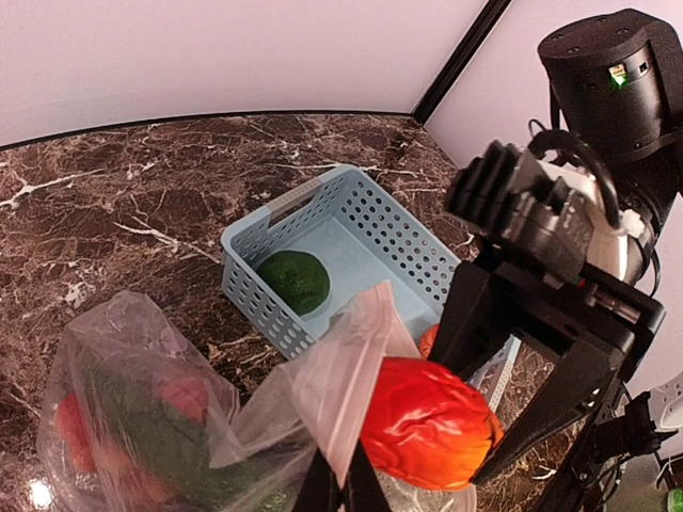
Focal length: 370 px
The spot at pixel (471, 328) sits 15.8 centimetres from the camera.
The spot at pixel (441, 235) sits 56.9 centimetres from the camera.
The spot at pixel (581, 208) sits 8.3 centimetres from the camera.
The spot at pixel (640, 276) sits 13.8 centimetres from the camera.
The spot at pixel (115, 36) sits 34.8 centimetres from the camera.
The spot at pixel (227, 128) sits 51.2 centimetres from the camera.
